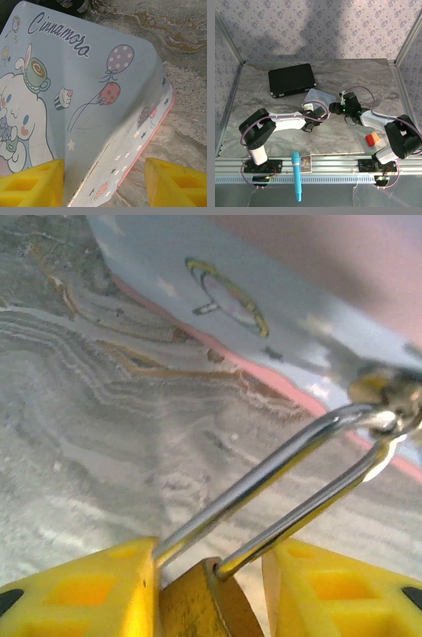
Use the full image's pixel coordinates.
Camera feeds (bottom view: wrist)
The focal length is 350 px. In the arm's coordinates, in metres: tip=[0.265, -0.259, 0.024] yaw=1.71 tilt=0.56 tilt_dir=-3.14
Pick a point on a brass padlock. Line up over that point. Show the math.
Brass padlock: pixel (202, 607)
Where the gripper would land: (209, 556)
Error right in the picture: about -0.002 m
Error up in the picture: about -0.008 m
Picture right, in the arm's axes = (cos(yaw), sin(yaw)) = (cos(1.71), sin(1.71)) = (-0.139, 0.990)
Picture up, in the arm's axes = (-sin(yaw), cos(yaw)) = (-0.990, -0.139)
Move = error right * picture right + error up * picture up = -0.002 * (-0.139, 0.990) + (-0.008) * (-0.990, -0.139) = (0.008, -0.001) m
Goal = tip + move = (0.265, -0.259) + (0.008, -0.001) = (0.273, -0.260) m
Length of the move = sqrt(0.008^2 + (-0.001)^2) = 0.008 m
Already lined up (within 0.02 m)? 0.008 < 0.02, so yes
